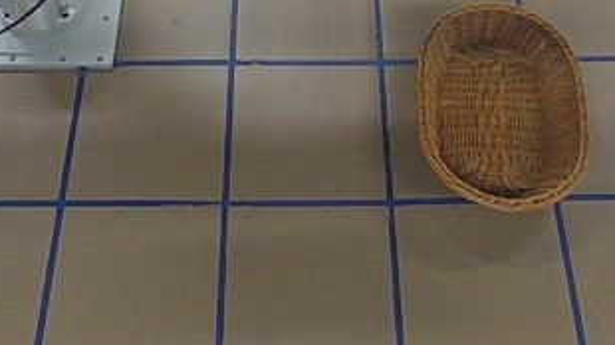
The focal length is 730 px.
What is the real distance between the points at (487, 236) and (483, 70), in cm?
26.8
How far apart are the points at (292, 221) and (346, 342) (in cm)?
18.3
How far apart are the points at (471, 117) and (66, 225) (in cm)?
61.6
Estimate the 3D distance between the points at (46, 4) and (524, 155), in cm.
76.7
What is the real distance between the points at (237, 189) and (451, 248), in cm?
31.8
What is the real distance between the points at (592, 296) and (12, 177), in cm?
84.1
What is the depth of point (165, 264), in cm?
101.9
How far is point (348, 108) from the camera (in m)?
1.14
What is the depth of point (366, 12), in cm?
122.9
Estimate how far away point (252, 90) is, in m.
1.16
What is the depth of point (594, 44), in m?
1.19
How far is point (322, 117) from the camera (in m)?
1.13
